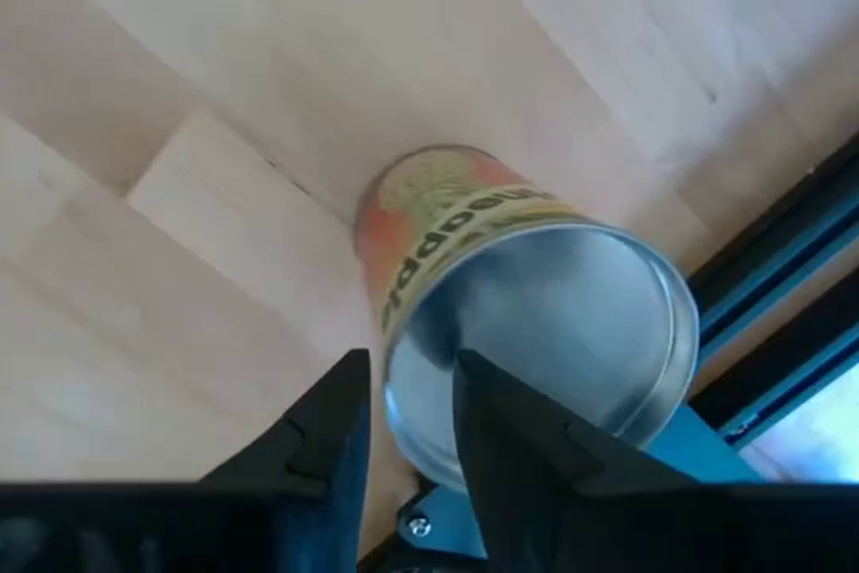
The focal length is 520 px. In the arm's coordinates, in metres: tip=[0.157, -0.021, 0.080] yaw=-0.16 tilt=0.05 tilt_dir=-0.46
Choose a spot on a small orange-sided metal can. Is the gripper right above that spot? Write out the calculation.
Small orange-sided metal can: at (528, 336)
Spot straight below the gripper: (412, 360)
Offset right in the picture: about 0.028 m
Offset up in the picture: about 0.002 m
Picture right, in the arm's axes = (cos(yaw), sin(yaw)) = (cos(-0.16), sin(-0.16)) = (0.987, -0.159)
Picture up, in the arm's axes = (-sin(yaw), cos(yaw)) = (0.159, 0.987)
Move = offset right * picture right + offset up * picture up = 0.028 * (0.987, -0.159) + 0.002 * (0.159, 0.987) = (0.028, -0.002) m
New position = tip + move = (0.157, -0.021) + (0.028, -0.002) = (0.185, -0.023) m
Length of the move = sqrt(0.028^2 + (-0.002)^2) = 0.028 m
Lined up (within 0.02 m)? 0.028 >= 0.02, so no
